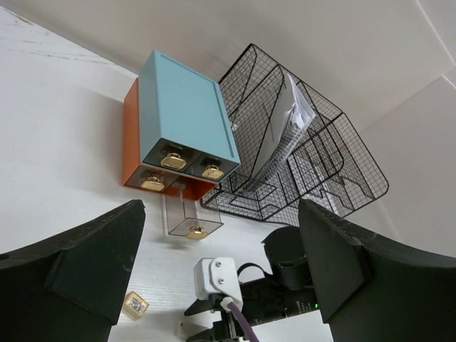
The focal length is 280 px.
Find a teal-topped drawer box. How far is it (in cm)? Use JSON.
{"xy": [186, 135], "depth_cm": 45.3}
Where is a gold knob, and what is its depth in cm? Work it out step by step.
Location: (173, 160)
Edge pixels: (164, 158), (185, 164)
Apparent size = sqrt((185 - 164)^2 + (164 - 158)^2) = 22 px
True size: about 3.5 cm
Distance = focal length * true size / apparent size = 280 * 3.5 / 22 = 44.5 cm
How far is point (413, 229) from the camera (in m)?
0.83
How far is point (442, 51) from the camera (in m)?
0.81
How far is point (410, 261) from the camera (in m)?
0.07
